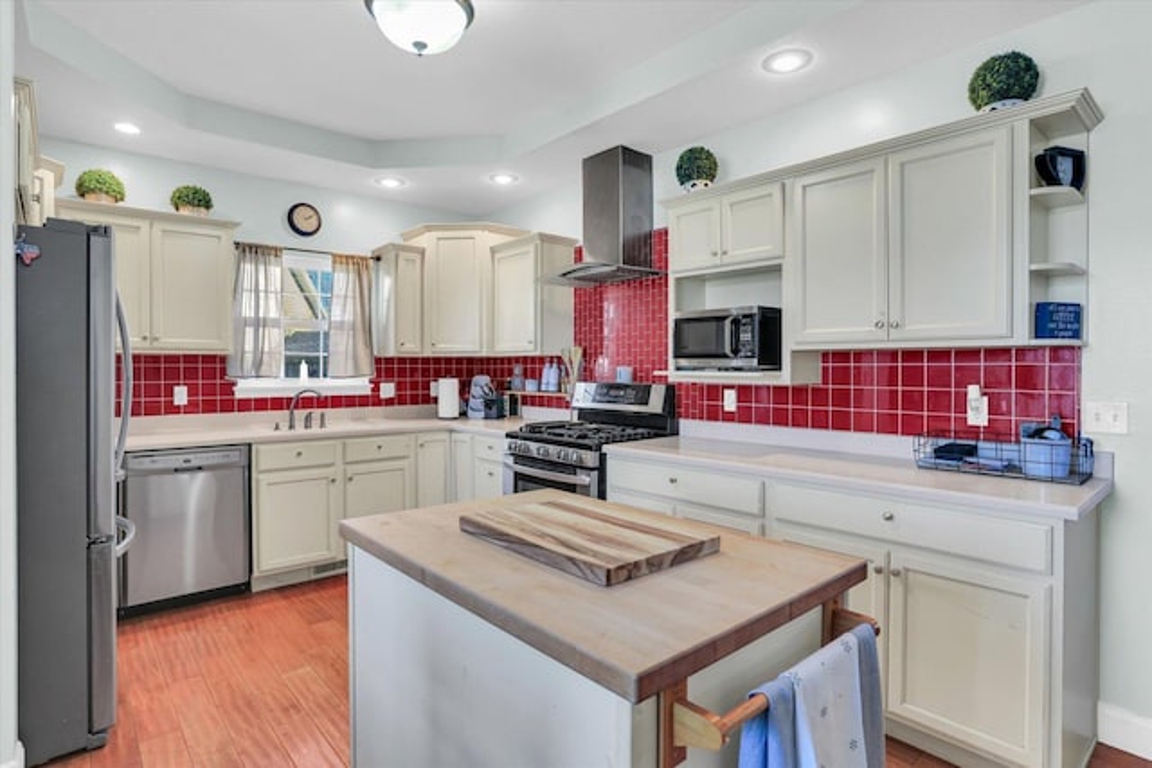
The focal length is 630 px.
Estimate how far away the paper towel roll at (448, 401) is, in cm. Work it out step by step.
Edge pixels: (448, 377), (449, 419)
Real span: about 31.0 cm
Span in pixels = sqrt((449 - 448)^2 + (419 - 377)^2) = 42 px
Distance = focal length * real span / span in pixels = 630 * 31.0 / 42 = 465.0 cm
